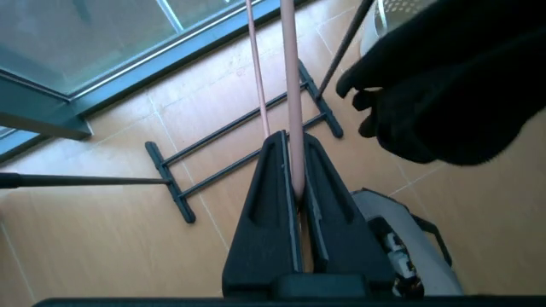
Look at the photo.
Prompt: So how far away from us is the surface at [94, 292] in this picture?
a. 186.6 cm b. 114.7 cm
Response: b.

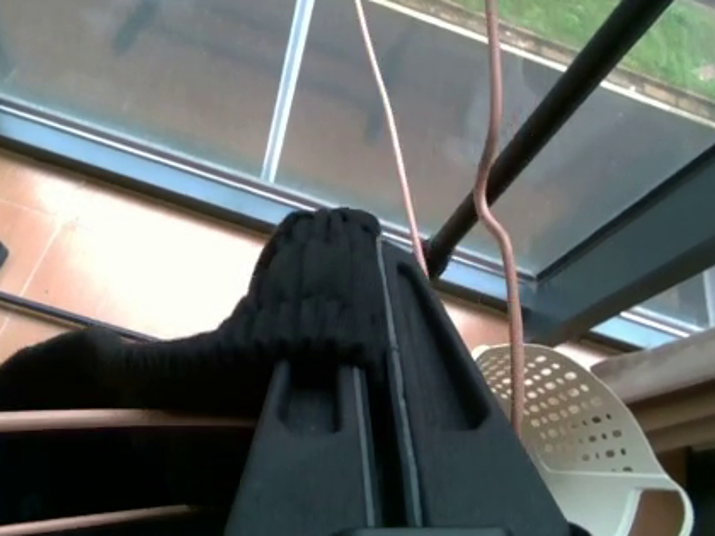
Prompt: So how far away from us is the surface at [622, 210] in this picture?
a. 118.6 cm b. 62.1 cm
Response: a.

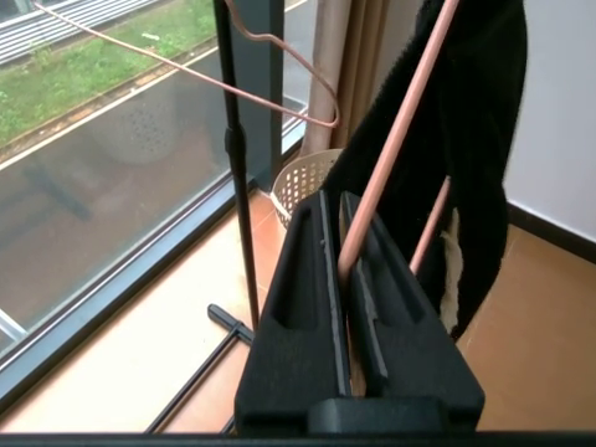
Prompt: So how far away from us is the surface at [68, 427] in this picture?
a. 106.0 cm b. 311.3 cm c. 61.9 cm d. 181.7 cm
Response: a.

